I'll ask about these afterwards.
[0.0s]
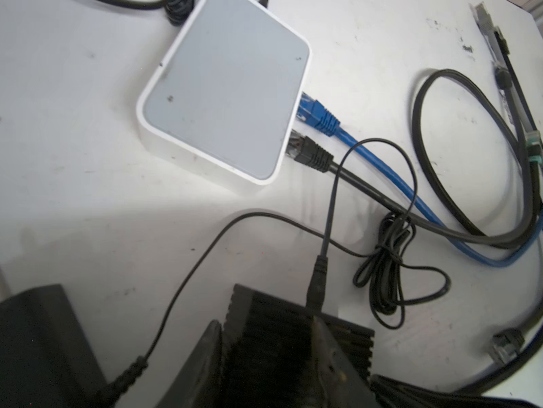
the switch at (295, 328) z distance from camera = 94 mm
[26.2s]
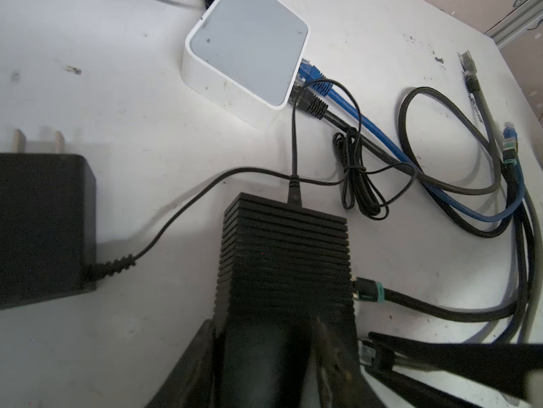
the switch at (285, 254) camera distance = 108 mm
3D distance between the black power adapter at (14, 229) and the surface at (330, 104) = 213 mm
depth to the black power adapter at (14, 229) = 72 mm
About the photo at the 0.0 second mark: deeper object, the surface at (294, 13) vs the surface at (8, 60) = The surface at (294, 13)
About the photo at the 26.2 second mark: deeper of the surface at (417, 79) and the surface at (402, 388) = The surface at (417, 79)
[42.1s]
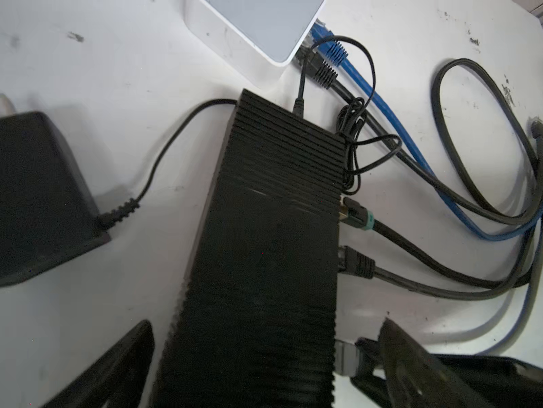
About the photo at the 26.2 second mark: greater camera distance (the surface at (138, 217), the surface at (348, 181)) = The surface at (348, 181)
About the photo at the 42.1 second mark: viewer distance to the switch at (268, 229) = 107 mm
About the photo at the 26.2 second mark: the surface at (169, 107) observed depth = 136 mm
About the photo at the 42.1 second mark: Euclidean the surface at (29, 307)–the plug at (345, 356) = 133 mm
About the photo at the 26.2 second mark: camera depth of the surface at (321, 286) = 111 mm
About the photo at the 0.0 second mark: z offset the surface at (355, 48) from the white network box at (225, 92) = 91 mm
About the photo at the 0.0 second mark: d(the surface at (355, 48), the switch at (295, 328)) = 219 mm
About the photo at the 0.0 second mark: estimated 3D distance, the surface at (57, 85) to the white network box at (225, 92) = 77 mm
